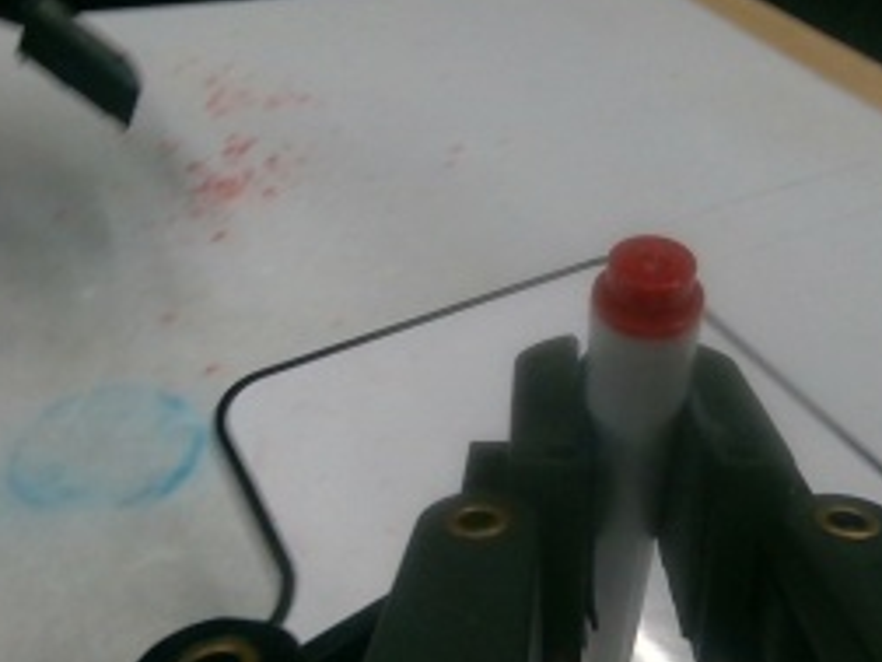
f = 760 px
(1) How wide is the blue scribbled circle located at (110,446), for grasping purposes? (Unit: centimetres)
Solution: 4.9 cm.
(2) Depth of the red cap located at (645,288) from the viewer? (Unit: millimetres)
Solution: 77 mm.
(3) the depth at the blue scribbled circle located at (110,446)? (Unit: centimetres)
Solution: 20.6 cm.
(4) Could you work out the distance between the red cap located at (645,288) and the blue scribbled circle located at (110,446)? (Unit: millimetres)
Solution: 185 mm.
